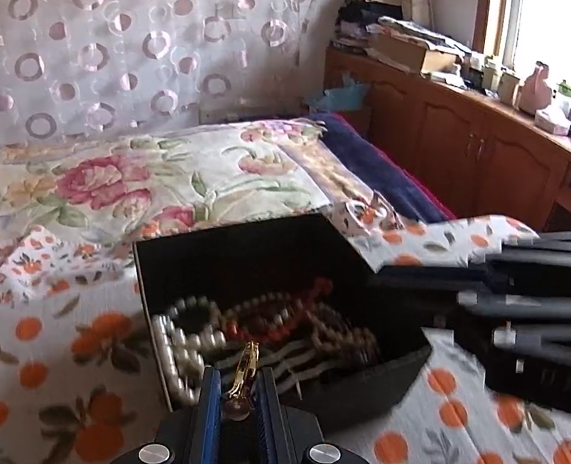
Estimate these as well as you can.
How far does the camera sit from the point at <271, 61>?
199.2 centimeters.
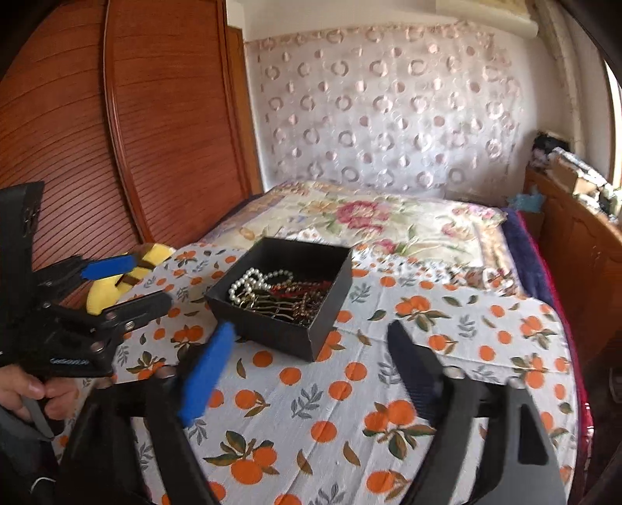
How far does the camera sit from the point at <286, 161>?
216.1 centimeters.
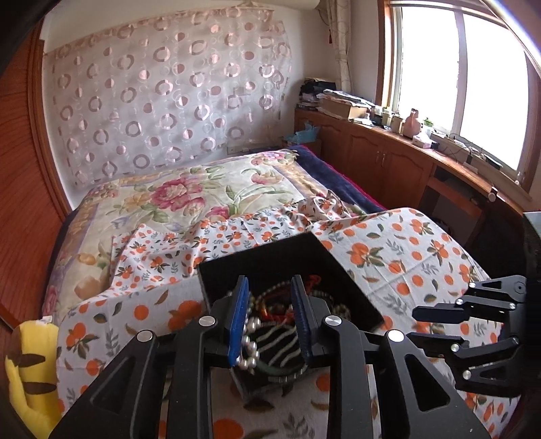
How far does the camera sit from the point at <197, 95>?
146.9 centimeters.
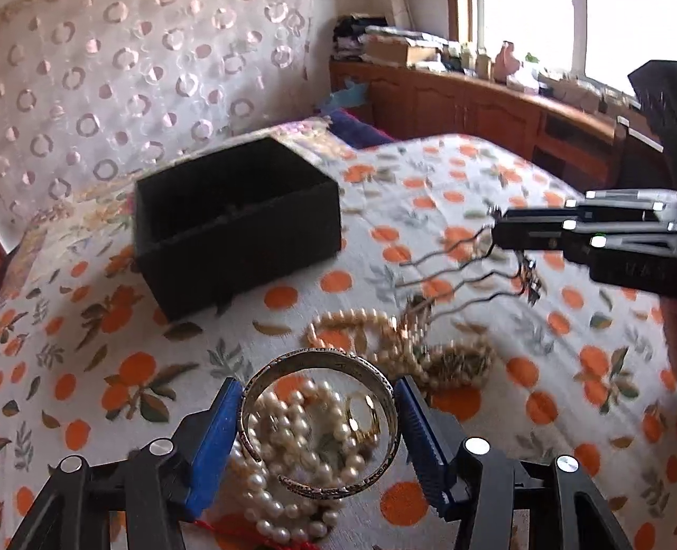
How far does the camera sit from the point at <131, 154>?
159.7 centimeters.
